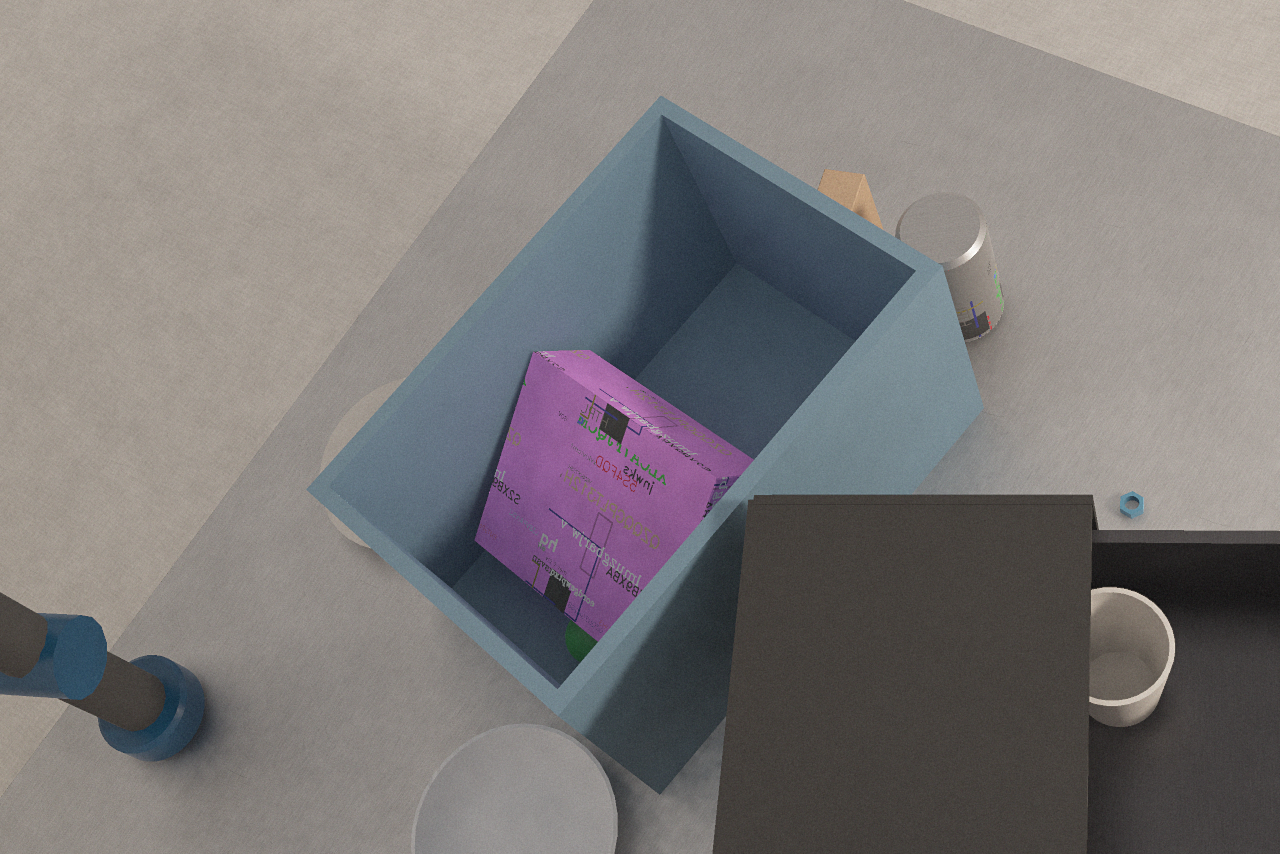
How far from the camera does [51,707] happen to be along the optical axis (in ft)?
7.417

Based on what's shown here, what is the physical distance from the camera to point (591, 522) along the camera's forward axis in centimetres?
122.7

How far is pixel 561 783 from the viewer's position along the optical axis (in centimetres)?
125.9

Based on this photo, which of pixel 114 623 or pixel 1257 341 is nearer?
pixel 1257 341

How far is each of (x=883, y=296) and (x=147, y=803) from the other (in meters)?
0.714

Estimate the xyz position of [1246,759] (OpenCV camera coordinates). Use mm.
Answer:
(362, 198, 1010)

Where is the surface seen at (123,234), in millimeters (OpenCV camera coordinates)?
(-788, -294, 2579)

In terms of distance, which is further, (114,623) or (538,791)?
(114,623)

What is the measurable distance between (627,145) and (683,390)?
23.6 centimetres

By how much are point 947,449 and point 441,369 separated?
15.24 inches

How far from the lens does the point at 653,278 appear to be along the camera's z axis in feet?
4.355

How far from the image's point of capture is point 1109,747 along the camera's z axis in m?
1.036

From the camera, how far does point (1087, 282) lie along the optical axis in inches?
51.42

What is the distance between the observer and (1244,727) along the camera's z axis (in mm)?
1017

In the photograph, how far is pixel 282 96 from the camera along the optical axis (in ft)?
8.525

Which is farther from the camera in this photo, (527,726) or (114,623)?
(114,623)

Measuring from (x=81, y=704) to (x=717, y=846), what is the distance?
1.863 feet

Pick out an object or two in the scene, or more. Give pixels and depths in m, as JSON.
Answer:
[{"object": "cup", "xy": [1127, 656], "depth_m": 1.052}, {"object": "nut", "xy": [1129, 498], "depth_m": 1.220}]
